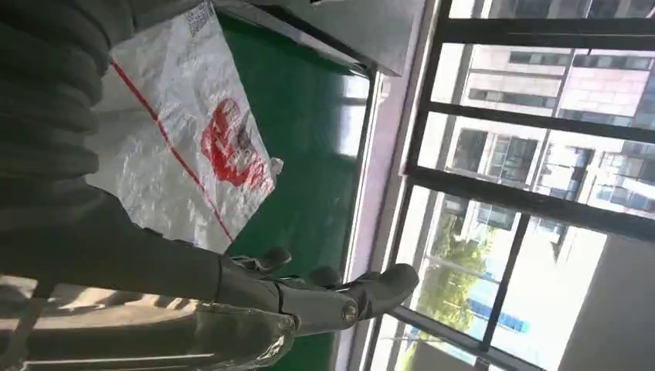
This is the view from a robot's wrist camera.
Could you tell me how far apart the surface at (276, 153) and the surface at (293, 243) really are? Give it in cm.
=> Roughly 18.5 cm in a straight line.
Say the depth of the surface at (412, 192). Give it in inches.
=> Maybe 105.1 in.
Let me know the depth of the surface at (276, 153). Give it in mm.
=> Close to 553 mm.
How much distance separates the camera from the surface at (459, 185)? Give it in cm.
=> The depth is 247.8 cm.
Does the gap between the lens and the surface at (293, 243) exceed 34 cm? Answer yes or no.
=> Yes
